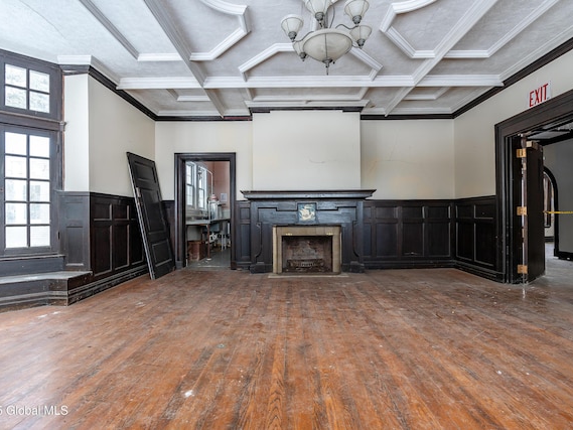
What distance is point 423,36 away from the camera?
346 cm

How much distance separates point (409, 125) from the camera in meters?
5.83

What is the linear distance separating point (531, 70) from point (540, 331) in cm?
337

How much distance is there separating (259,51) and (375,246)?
3.85m

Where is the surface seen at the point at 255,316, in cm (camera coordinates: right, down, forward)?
(-31, 101, 299)

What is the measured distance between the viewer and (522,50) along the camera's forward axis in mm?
3721

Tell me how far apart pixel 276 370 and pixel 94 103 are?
4066mm

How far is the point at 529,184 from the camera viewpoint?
449 centimetres

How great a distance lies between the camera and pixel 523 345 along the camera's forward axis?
2.26 metres

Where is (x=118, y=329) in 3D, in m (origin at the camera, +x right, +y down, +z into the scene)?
(-1.49, 1.01, 2.66)

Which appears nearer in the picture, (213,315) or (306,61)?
(213,315)

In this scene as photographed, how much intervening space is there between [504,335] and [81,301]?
437cm

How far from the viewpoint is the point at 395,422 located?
4.68ft

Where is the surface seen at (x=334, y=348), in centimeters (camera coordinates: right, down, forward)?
(36, 100, 222)

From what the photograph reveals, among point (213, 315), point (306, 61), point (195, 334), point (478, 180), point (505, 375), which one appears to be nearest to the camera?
point (505, 375)

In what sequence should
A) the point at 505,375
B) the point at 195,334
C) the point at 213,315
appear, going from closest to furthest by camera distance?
the point at 505,375
the point at 195,334
the point at 213,315

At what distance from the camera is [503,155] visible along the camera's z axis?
448 cm

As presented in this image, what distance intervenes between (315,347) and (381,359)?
1.54 ft

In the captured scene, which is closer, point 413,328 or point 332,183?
point 413,328

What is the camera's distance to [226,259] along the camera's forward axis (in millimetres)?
6792

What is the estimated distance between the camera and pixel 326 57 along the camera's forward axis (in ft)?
8.22

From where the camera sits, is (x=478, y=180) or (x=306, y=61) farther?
(x=478, y=180)

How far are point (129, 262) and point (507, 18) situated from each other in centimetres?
583
